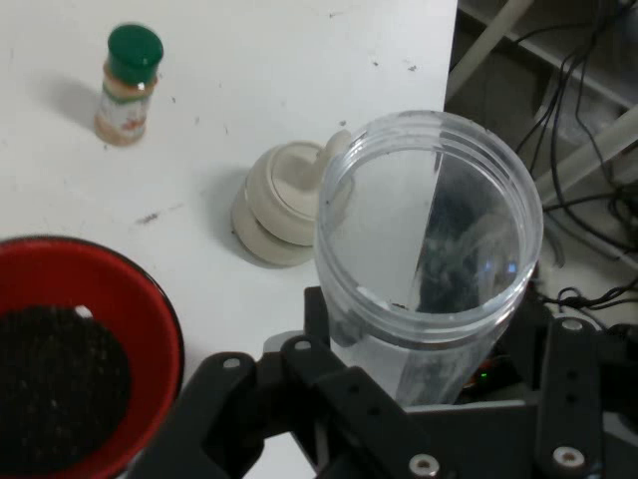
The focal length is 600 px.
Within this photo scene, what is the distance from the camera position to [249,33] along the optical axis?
23.11 inches

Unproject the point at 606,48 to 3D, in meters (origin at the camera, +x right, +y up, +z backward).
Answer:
(0.674, 0.449, -1.433)

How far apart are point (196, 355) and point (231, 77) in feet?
0.859

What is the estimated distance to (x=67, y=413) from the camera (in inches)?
14.41

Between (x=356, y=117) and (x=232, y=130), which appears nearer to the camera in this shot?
(x=232, y=130)

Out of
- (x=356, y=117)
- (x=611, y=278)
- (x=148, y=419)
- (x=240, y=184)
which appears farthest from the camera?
(x=611, y=278)

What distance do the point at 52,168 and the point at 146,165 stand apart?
6.8cm

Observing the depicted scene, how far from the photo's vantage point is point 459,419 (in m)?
0.117

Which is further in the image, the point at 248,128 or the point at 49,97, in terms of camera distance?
the point at 248,128

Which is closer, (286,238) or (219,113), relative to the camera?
(286,238)

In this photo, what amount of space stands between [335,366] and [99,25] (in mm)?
481

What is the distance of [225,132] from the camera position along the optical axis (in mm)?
525

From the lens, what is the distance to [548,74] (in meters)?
1.691

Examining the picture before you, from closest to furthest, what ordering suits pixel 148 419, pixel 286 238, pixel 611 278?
1. pixel 148 419
2. pixel 286 238
3. pixel 611 278

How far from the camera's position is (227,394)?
0.410ft

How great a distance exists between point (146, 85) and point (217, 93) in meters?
0.125

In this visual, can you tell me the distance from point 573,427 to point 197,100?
0.474 meters

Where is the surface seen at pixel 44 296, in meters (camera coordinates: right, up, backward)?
(-0.175, -0.037, -0.386)

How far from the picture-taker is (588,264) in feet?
4.661

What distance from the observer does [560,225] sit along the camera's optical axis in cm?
143.8

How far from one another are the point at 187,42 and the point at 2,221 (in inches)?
9.24

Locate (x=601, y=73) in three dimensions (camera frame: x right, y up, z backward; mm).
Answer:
(639, 376, -1382)

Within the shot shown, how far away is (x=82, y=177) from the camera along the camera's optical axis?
45.5cm
